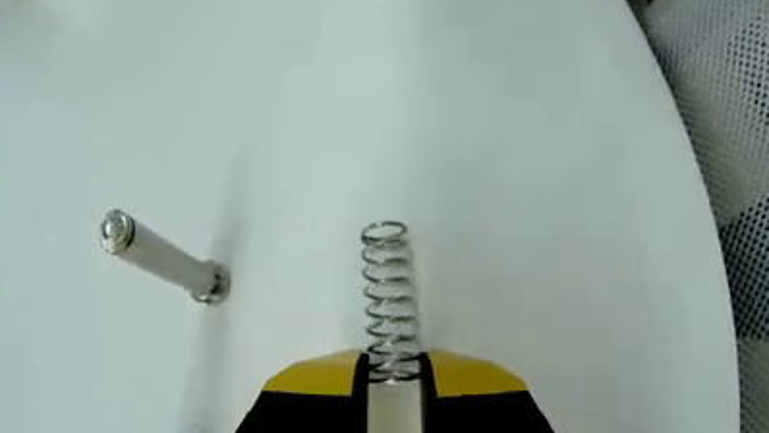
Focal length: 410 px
(1) Which side edge of the image is the coiled steel spring not nearer to than the bare upright metal pin, left or right?
Solution: left
(2) If this image were rotated a full 360 degrees, on which side of the bare upright metal pin would the coiled steel spring be, right or left?
Solution: right
